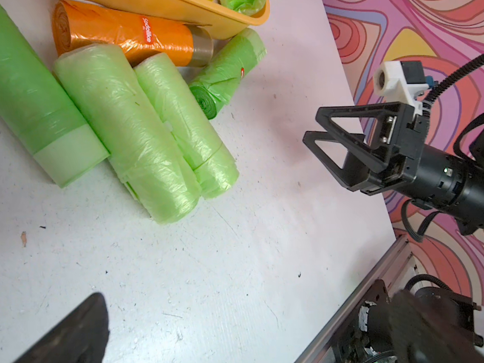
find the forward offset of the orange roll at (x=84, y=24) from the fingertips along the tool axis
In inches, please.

7.0in

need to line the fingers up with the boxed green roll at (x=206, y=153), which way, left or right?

Left

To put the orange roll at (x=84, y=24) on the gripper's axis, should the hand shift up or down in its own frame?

Up

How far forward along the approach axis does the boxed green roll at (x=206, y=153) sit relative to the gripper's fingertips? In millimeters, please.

176mm

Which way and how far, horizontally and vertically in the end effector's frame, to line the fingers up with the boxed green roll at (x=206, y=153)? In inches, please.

Left by 1.5in; down by 1.5in

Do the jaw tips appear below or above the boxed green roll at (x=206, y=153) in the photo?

Below

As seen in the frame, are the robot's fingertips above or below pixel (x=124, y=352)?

Above

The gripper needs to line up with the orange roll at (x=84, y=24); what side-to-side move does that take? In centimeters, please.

Left by 12.6cm

